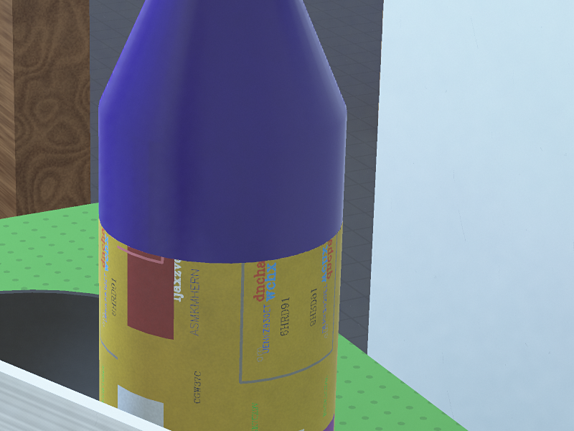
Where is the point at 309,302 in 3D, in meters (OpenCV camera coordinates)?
(0.007, 0.026, 0.644)

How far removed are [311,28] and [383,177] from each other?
53.6cm

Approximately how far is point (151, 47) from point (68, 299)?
0.860 feet

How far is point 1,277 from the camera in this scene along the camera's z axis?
3.240ft

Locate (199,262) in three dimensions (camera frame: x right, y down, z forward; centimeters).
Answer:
(-2.6, 1.4, 62.7)

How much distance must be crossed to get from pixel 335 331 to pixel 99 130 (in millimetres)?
98

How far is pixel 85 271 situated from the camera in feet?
3.27

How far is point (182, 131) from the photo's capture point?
615 mm

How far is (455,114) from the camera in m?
1.09

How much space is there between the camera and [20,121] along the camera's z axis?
1.98 metres

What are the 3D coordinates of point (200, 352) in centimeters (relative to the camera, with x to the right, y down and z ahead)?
(-2.6, 4.1, 63.8)

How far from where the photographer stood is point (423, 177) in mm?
1131

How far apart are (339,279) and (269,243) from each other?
0.04 metres

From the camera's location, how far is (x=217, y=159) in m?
0.61

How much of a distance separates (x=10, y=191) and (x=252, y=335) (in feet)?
4.61

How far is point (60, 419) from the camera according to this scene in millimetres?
612

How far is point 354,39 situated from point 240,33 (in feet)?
12.06

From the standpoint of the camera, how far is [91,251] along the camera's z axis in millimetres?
1020
